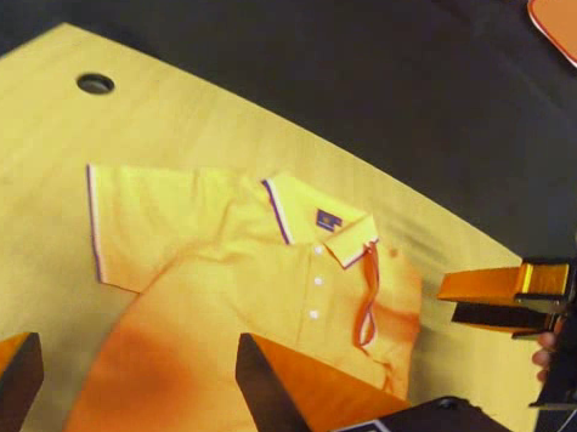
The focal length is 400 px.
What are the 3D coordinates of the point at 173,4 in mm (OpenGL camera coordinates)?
(-144, 351, -471)

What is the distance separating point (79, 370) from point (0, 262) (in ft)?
0.404

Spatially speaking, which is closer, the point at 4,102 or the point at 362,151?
the point at 4,102

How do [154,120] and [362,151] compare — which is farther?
[362,151]

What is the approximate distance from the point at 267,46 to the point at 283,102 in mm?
109

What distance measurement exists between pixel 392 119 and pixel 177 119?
0.338 m

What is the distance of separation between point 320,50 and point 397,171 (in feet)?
0.887

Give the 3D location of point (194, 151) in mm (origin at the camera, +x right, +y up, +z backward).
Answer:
(-118, 94, -478)

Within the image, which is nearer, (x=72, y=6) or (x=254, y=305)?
(x=254, y=305)

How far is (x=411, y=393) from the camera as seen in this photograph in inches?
16.05

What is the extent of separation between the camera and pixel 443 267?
0.599 metres

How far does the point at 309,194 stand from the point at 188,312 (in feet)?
0.876

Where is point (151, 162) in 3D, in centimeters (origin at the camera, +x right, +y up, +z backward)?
(-15.8, 7.2, -42.7)

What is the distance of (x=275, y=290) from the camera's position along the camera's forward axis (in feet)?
1.295

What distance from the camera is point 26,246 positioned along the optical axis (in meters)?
0.275

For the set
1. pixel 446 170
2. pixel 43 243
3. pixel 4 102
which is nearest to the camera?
pixel 43 243

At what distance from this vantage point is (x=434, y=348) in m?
0.473

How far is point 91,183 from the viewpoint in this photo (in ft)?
1.177

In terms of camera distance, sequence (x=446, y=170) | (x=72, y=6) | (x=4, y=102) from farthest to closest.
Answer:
(x=446, y=170) > (x=72, y=6) > (x=4, y=102)

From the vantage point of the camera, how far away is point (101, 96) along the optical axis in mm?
457

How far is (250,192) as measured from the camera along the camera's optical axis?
46.6 centimetres

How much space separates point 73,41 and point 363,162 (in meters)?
0.550

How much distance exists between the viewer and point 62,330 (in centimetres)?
25.3
